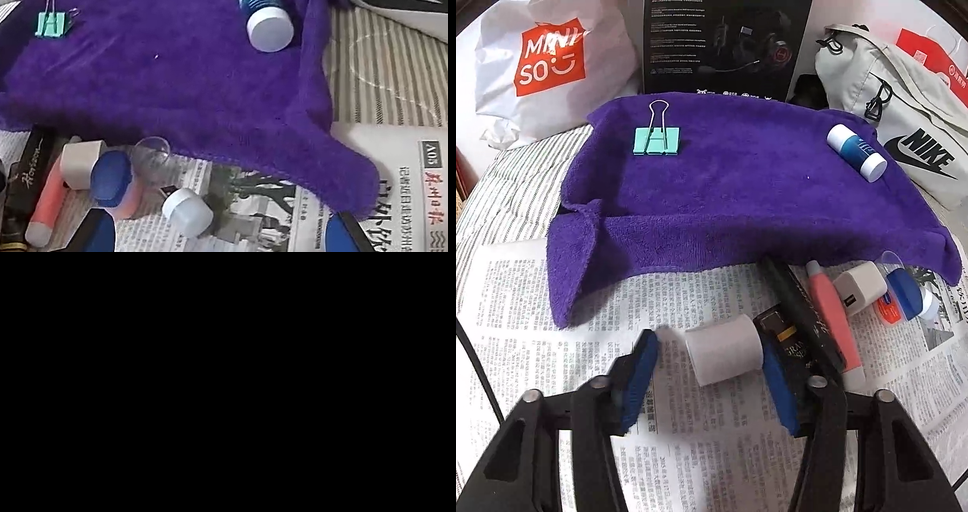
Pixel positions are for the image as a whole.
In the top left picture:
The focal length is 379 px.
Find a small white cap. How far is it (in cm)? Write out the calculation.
Position in the image: (188, 210)
Endpoints: (170, 195), (205, 230)
Span in the image = sqrt((205 - 170)**2 + (230 - 195)**2) = 49 px
Real span ~ 2.9 cm
Distance from the camera = focal length * real span / span in the image = 379 * 2.9 / 49 = 22.4 cm
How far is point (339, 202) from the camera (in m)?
0.21
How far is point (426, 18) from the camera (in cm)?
28.2
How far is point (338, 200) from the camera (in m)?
0.21
